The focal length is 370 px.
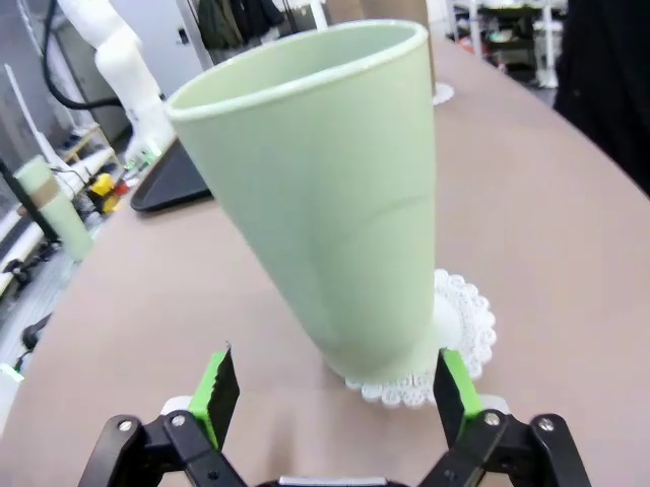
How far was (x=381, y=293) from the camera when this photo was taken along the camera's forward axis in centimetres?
12.5

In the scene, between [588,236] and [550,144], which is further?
[550,144]

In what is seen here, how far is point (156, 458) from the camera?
8.4 cm

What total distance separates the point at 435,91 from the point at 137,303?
44.8cm

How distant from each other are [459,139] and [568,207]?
14.5 centimetres

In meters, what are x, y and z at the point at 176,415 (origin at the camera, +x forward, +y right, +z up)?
(0.091, -0.042, -0.046)

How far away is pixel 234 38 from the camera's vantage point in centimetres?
327.6

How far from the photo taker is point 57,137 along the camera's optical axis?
3.00 meters

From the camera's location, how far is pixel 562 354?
0.16 metres

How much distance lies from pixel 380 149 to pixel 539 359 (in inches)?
5.92

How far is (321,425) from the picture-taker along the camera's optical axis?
17.6 cm

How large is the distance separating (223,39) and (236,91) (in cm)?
397.9

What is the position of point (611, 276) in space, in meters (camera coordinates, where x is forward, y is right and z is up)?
(0.183, 0.182, -0.014)

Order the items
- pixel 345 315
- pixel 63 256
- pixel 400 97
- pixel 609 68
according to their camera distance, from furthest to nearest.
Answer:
pixel 63 256
pixel 609 68
pixel 345 315
pixel 400 97

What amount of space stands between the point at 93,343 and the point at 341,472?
0.796 feet

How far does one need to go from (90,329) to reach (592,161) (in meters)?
0.49

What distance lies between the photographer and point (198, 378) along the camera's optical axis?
218 mm

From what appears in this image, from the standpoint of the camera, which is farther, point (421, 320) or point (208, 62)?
point (208, 62)

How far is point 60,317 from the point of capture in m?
0.32

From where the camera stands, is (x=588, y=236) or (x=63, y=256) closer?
(x=588, y=236)

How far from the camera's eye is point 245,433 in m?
0.18

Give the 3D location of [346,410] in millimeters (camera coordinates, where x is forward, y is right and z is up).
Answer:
(179, 11, -81)

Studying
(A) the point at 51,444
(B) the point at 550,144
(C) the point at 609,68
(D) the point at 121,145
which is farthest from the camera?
(D) the point at 121,145
